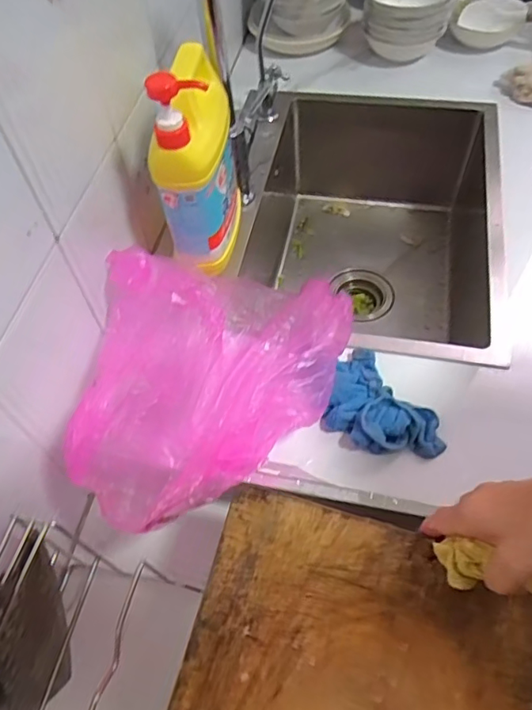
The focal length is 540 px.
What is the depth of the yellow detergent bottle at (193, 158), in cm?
58.8
